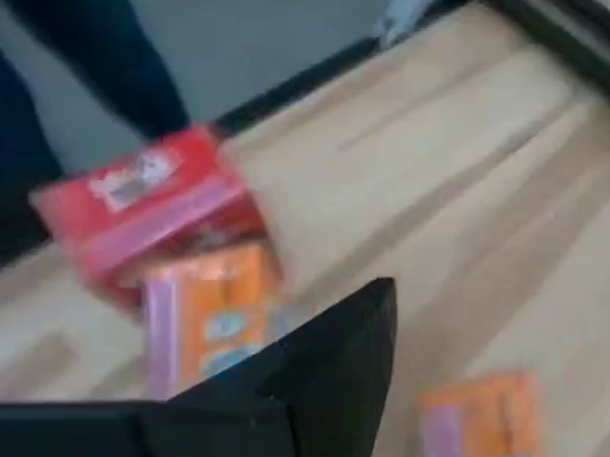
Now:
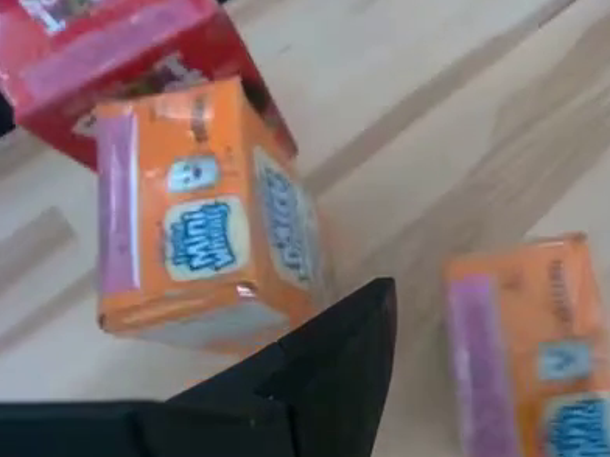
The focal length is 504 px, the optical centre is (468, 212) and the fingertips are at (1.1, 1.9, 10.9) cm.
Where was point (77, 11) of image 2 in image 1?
[134, 194]
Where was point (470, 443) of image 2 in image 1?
out of view
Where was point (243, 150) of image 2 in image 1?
[260, 303]
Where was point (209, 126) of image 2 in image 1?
[236, 287]
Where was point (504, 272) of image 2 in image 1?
[466, 401]
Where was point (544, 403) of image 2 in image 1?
out of view
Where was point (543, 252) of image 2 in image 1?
[494, 388]
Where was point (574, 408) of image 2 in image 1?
out of view
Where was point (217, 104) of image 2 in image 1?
[241, 268]
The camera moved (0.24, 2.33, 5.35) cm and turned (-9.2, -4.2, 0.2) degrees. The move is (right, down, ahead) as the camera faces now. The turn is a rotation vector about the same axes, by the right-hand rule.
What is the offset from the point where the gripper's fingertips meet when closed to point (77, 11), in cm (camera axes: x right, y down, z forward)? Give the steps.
In image 1: (134, 194)
Lens distortion: small
Corrected for the turn = (134, 194) rotated by (9.2, 4.2, -0.2) degrees = (179, 115)
Parallax in y = 115 − 11 = 104 px
Pixels from centre = 115 − 212 = -97 px
Depth = (focal length × move down − pixels from centre × move ahead) / parallax = (504 × 2.33 − (-97) × 5.35) / 104 = (1174.32 − (-518.95)) / 104 = 1693.27 / 104 = 16.3 cm
Right of the camera ≈ -12.9 cm
Down from the camera ≈ -6.5 cm
From the fingertips = (right, down, depth) − fingertips = (-12.9, -6.5, 16.3) − (1.1, 1.9, 10.9) = (-14.0, -8.4, 5.4) cm
Between the fingers? no
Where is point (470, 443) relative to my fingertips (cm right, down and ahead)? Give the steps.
In image 1: out of view, so can't triangulate
Depth by eye ≈ 12.8 cm
Right of the camera = (x − centre x) × depth / focal length = (470 − 468) × 12.8 / 504 = 0.1 cm
Down from the camera = (y − centre y) × depth / focal length = (443 − 212) × 12.8 / 504 = 5.9 cm
From the fingertips = (right, down, depth) − fingertips = (0.1, 5.9, 12.8) − (1.1, 1.9, 10.9) = (-1.0, 4.0, 1.9) cm
Between the fingers? no
